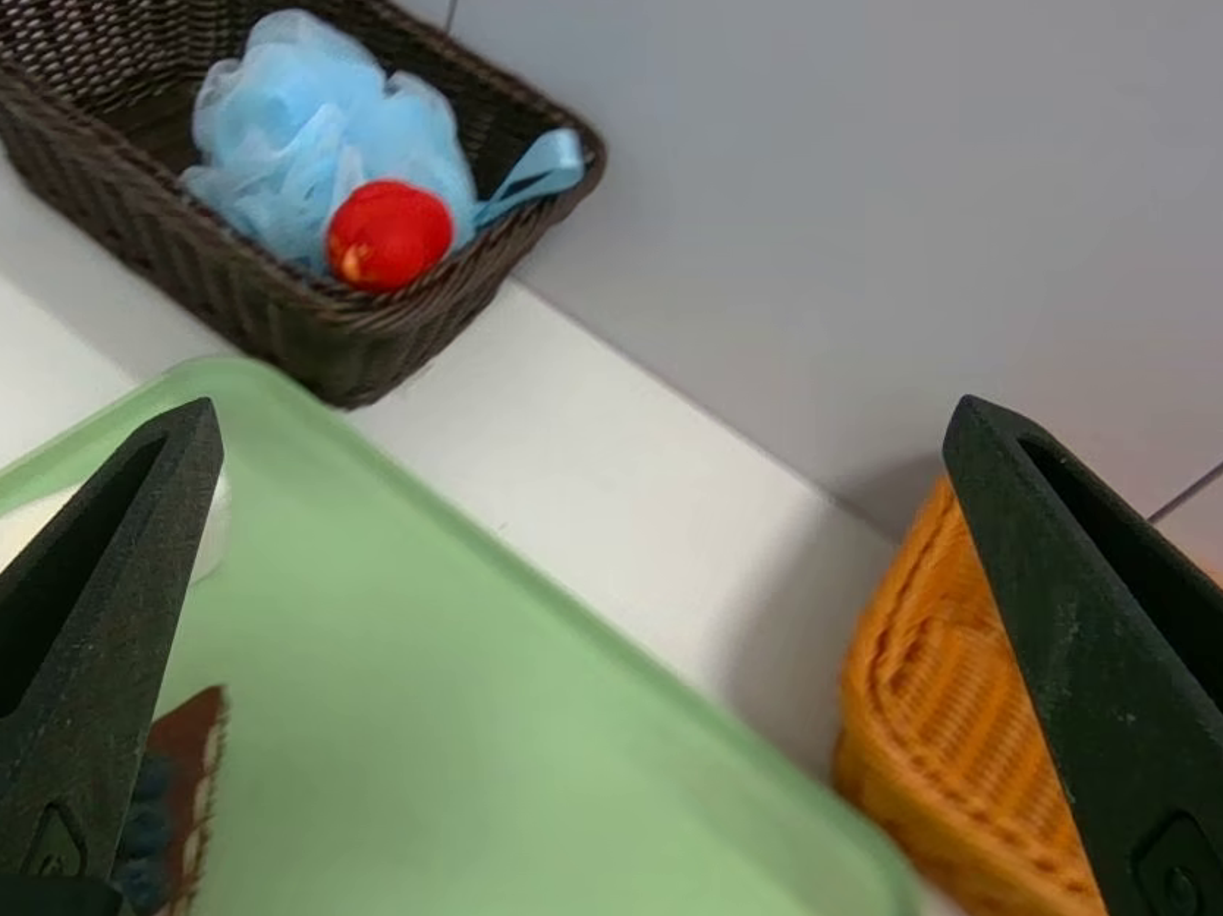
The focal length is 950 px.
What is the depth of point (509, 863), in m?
0.34
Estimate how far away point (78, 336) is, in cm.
44.1
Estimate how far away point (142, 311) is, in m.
0.46
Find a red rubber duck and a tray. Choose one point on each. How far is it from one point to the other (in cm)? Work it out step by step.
Red rubber duck: pixel (389, 230), depth ≈ 35.3 cm
Tray: pixel (506, 809), depth ≈ 34.8 cm
Gap in the image plane ≈ 21.8 cm
Depth gap = 35.3 − 34.8 = 0.5 cm
Distance = √(gap in the image plane² + depth gap²) = √(21.8² + 0.5²) = 21.8 cm
